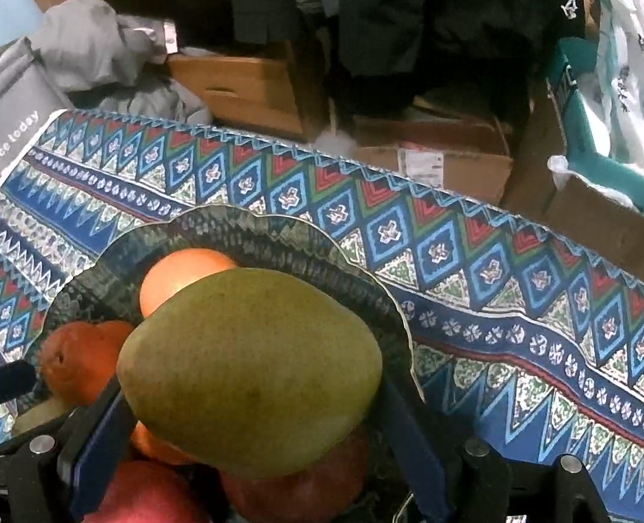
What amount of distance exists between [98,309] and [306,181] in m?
0.177

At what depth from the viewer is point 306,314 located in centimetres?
9.6

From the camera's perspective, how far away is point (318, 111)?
759 millimetres

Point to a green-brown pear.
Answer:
(251, 369)

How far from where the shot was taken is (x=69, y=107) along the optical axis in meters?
0.401

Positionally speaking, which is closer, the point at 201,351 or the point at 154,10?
the point at 201,351

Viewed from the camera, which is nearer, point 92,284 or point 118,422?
point 118,422

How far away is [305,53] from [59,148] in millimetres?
488

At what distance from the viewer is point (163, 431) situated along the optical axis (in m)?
0.081

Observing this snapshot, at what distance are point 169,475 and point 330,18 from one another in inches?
20.07

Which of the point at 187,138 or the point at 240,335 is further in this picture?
the point at 187,138

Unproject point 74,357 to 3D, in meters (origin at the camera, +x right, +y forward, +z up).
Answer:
(-0.116, 0.139, -0.046)

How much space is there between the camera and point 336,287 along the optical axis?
0.183m

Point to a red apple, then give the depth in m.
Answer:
(298, 492), 0.115 m

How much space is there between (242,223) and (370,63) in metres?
0.309

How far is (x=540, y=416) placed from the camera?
0.487 feet

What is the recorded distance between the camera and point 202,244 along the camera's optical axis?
22.2 cm

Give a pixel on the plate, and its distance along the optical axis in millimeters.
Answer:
[322,257], 190 millimeters

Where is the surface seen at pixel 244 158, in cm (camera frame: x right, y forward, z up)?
(-5.8, 26.9, 8.0)

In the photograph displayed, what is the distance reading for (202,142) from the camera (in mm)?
287
